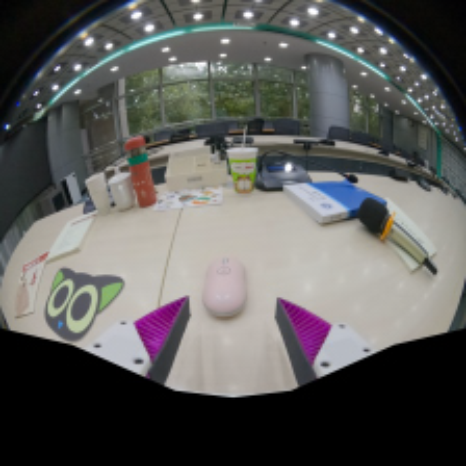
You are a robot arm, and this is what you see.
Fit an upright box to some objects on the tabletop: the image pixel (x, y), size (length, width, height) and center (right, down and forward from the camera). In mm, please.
1. pink computer mouse: [223, 294]; [89, 54, 31]; [-10, 76, 245] mm

